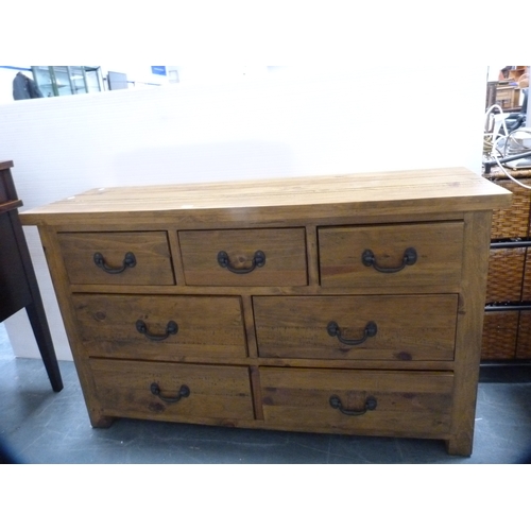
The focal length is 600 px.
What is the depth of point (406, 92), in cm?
208.6
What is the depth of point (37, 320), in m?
2.390
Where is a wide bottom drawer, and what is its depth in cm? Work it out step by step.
Position in the image: (358, 401)
Endpoints: (262, 395), (449, 406)
Size in the image = sqrt((449 - 262)^2 + (406 - 395)^2) = 187 px
True size ≈ 60.2 cm
Distance = focal length * true size / size in the image = 600 * 60.2 / 187 = 193.2 cm
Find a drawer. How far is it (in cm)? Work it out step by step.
Position in the image: (357, 326)
Endpoints: (255, 324), (455, 328)
Size in the image = sqrt((455 - 255)^2 + (328 - 324)^2) = 200 px
True size ≈ 61.2 cm
Distance = focal length * true size / size in the image = 600 * 61.2 / 200 = 183.6 cm
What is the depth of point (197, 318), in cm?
192.7
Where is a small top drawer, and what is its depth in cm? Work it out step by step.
Position in the image: (392, 256)
Endpoints: (320, 257), (462, 254)
Size in the image = sqrt((462 - 320)^2 + (257 - 254)^2) = 142 px
True size ≈ 41.2 cm
Distance = focal length * true size / size in the image = 600 * 41.2 / 142 = 174.1 cm
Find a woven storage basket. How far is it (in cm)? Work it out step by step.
Position in the image: (504, 274)
Endpoints: (499, 302), (512, 247)
Size in the image = sqrt((512 - 499)^2 + (302 - 247)^2) = 57 px
True size ≈ 20.4 cm
Distance = focal length * true size / size in the image = 600 * 20.4 / 57 = 214.7 cm
